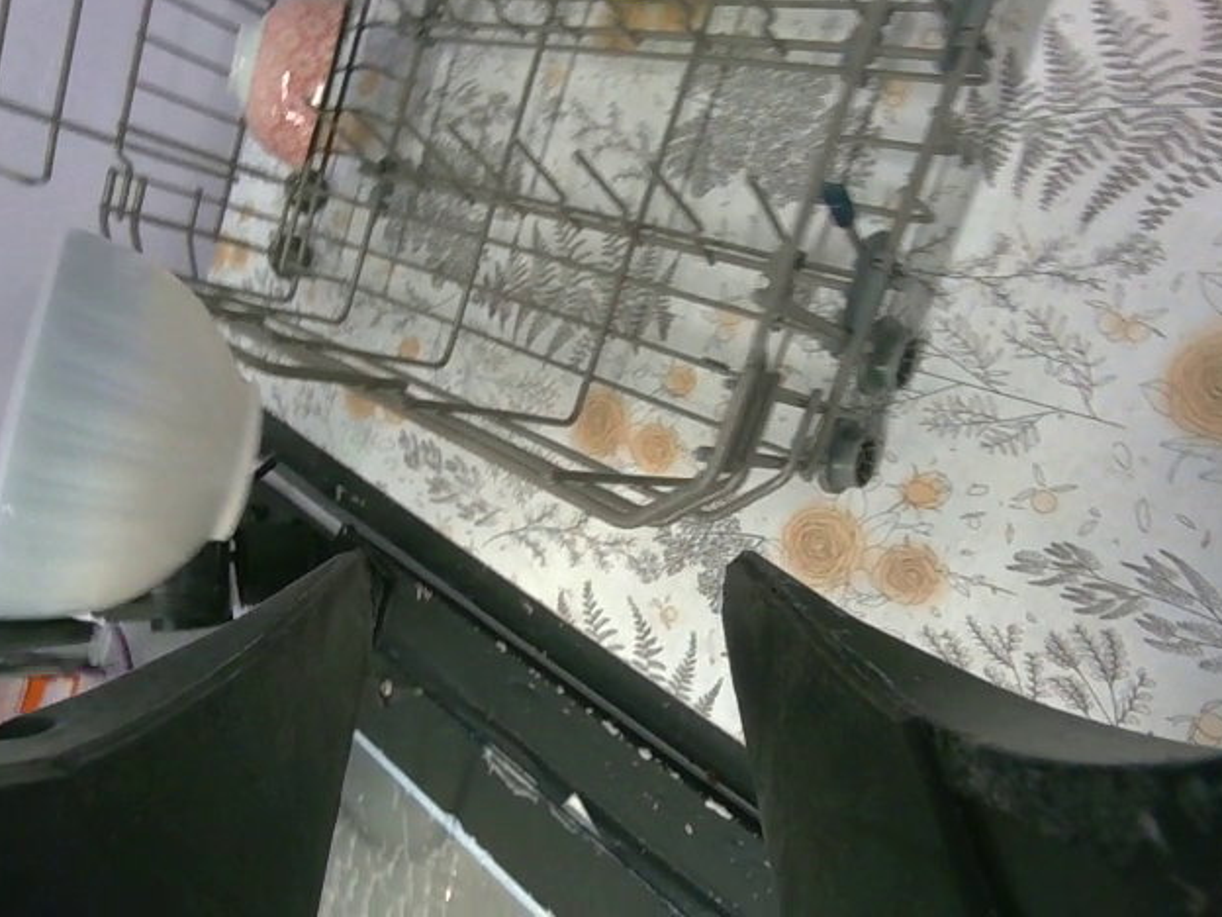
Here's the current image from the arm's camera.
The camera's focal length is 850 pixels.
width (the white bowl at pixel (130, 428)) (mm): 73
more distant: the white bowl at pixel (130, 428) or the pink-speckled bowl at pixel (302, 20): pink-speckled bowl
